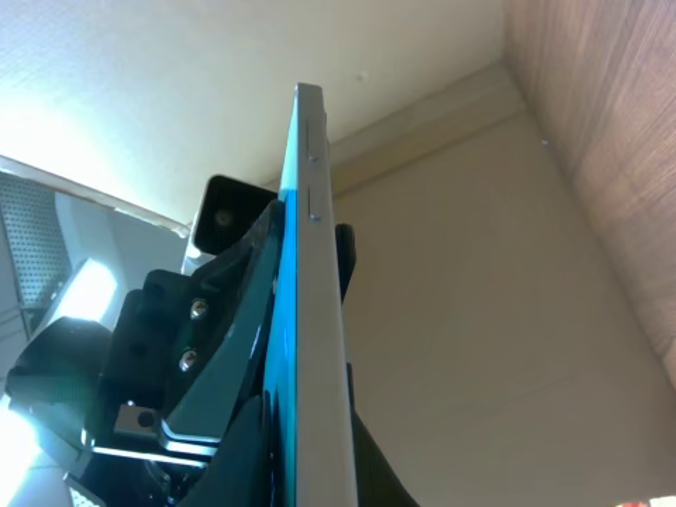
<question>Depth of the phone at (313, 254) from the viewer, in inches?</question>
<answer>about 3.6 inches</answer>
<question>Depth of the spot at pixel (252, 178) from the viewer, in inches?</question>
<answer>about 38.8 inches</answer>
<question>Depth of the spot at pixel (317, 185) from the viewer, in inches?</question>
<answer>about 4.4 inches</answer>
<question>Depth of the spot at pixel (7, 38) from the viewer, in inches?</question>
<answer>about 18.5 inches</answer>
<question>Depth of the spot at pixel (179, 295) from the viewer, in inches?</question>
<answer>about 6.6 inches</answer>
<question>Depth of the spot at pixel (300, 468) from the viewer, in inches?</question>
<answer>about 2.4 inches</answer>
